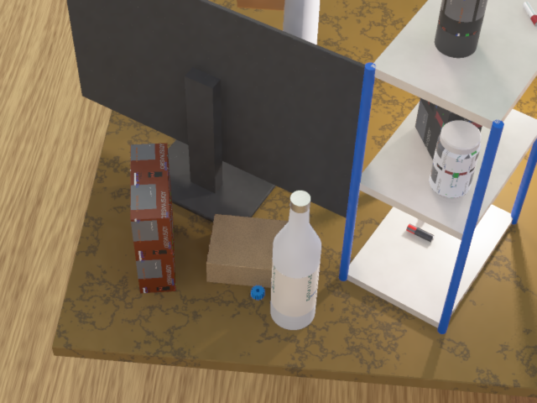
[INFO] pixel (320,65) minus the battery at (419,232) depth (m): -0.3
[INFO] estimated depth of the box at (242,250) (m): 1.8
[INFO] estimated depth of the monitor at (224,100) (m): 1.8
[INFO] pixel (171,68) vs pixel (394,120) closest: pixel (171,68)
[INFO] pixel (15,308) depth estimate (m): 2.9
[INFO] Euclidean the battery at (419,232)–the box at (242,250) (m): 0.3
